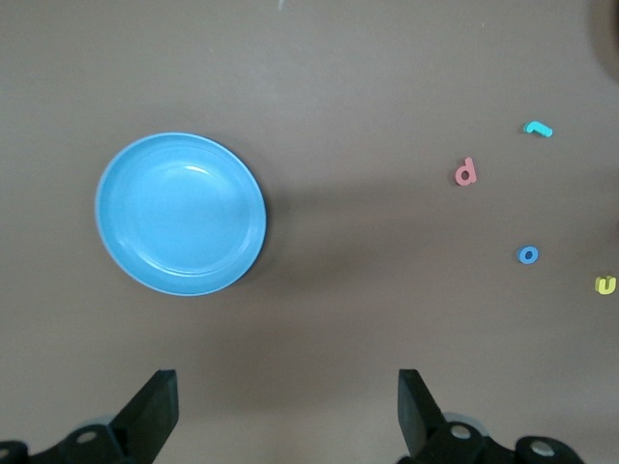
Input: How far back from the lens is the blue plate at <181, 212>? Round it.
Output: 46 cm
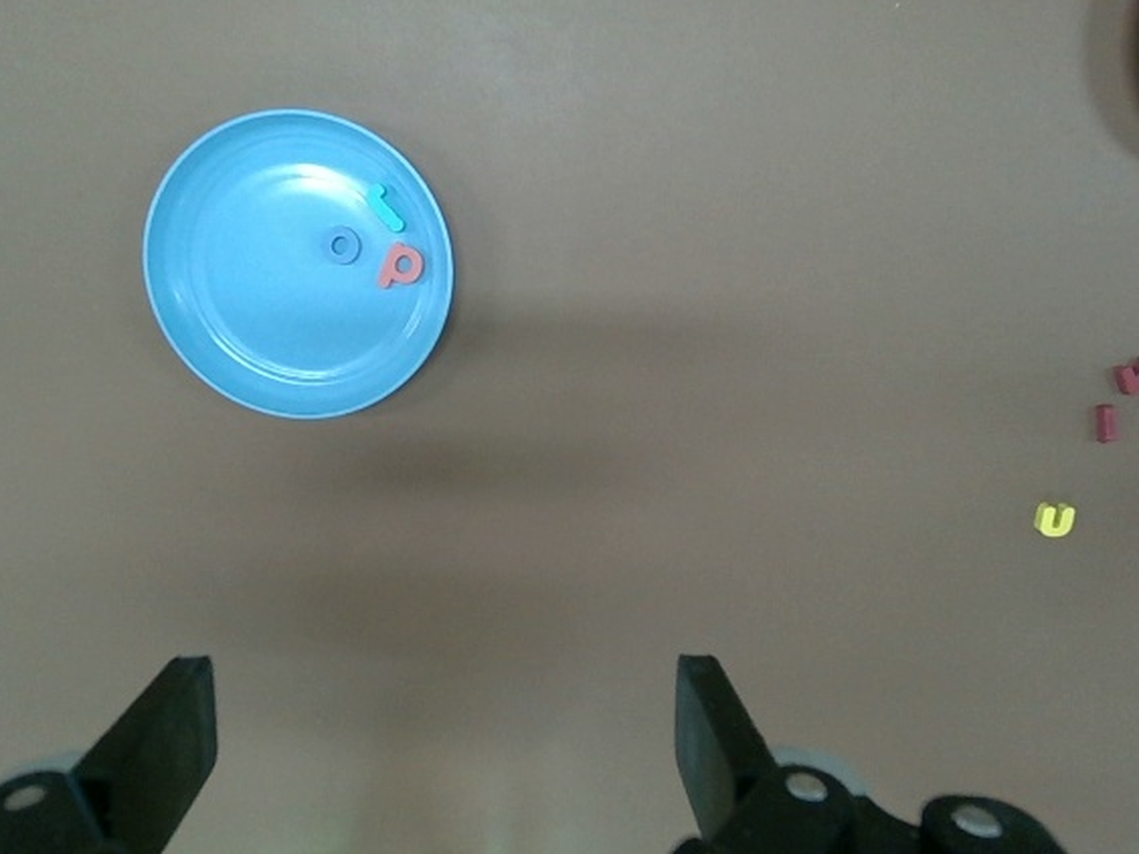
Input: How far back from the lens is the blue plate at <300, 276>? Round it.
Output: 52 cm
